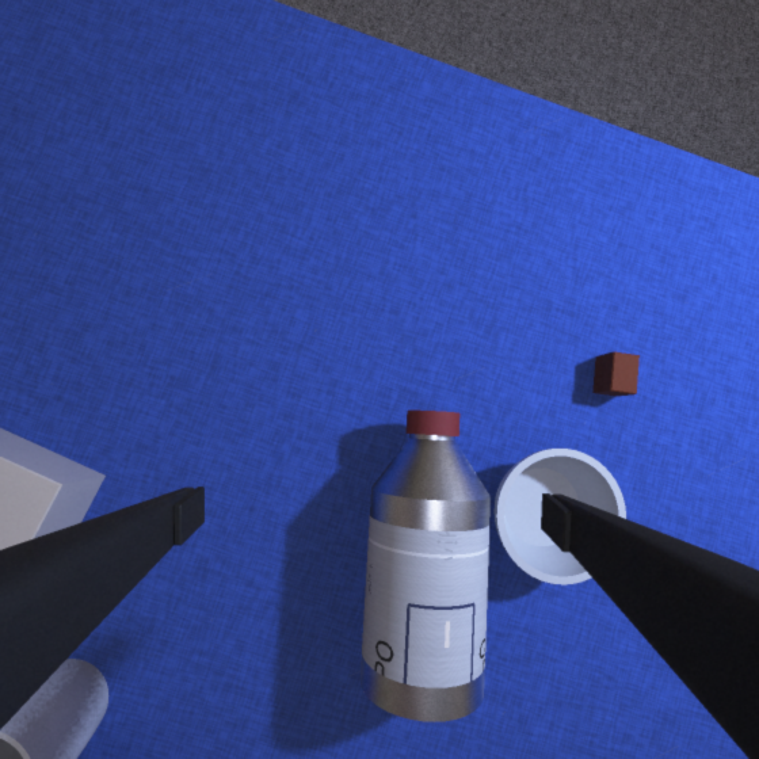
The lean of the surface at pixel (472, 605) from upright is 54 deg.
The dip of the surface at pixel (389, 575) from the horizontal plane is 44 deg.
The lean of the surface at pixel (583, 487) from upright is 26 deg.
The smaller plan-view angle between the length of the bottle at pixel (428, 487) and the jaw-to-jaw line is 88 deg.
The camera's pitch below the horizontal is 83 deg.
